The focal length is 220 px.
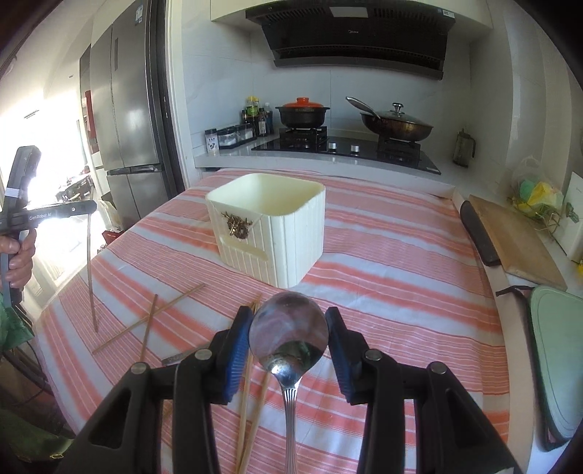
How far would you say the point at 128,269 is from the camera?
381 millimetres

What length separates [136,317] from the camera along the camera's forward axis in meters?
0.29

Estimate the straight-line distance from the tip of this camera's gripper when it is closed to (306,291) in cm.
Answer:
20.3

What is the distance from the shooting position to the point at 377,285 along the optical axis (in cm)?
32.8

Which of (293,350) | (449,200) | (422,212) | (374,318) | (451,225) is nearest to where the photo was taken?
(293,350)

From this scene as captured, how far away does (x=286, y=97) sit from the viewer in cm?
108.1

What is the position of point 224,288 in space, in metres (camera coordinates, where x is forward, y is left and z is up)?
(0.338, 0.099, -0.057)

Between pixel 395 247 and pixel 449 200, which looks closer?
pixel 395 247

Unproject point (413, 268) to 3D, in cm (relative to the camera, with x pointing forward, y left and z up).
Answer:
(34.7, -21.9, -2.8)

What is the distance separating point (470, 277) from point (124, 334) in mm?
607

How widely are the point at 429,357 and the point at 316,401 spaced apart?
154 mm

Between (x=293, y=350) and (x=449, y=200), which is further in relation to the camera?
(x=449, y=200)

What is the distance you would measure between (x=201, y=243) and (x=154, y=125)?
781mm

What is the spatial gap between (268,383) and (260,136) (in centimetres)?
124.5

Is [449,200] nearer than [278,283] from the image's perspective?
No

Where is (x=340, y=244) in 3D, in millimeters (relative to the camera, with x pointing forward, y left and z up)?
(412, -100, 15)

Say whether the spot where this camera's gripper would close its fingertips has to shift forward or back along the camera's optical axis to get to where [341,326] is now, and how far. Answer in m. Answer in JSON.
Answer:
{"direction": "back", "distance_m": 0.032}

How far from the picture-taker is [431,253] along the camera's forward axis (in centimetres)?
37.4

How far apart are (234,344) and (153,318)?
0.940 ft

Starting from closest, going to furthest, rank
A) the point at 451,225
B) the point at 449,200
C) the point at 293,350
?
the point at 293,350, the point at 451,225, the point at 449,200

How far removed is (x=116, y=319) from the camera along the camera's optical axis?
282 mm

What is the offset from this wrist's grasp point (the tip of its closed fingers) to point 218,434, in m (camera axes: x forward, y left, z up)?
(0.039, 0.073, -0.155)

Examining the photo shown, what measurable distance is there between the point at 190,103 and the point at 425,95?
114.6 cm

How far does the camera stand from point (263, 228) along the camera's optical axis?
27.7 centimetres

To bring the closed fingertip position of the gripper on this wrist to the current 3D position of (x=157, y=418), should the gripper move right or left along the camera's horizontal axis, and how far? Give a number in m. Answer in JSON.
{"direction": "left", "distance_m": 0.044}

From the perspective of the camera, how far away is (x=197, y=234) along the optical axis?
1.522 ft

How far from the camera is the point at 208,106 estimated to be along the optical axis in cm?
84.6
